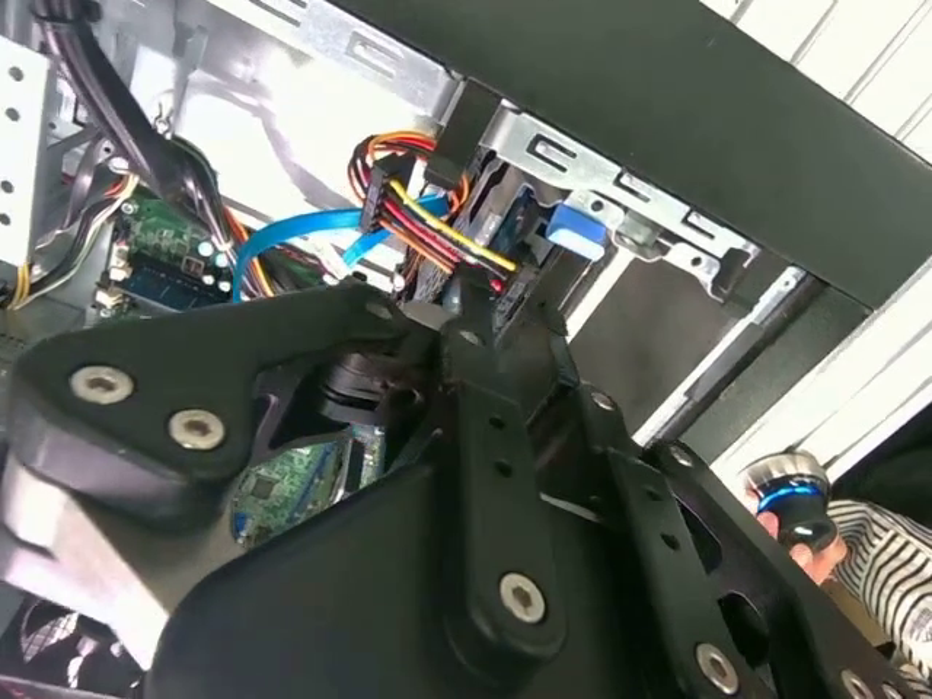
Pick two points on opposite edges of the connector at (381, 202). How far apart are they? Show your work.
True size ~ 2.4 cm
Edge pixels: (372, 230), (397, 154)
Size in pixels = sqrt((397 - 372)**2 + (230 - 154)**2) = 80 px
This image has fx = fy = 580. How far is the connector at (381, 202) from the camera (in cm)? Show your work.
Distance = focal length * true size / size in pixels = 580 * 2.4 / 80 = 17.4 cm
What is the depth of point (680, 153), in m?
0.136
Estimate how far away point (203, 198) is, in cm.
23.9
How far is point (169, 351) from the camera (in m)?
0.077
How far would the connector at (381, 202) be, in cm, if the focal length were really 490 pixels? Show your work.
Distance = focal length * true size / size in pixels = 490 * 2.4 / 80 = 14.7 cm
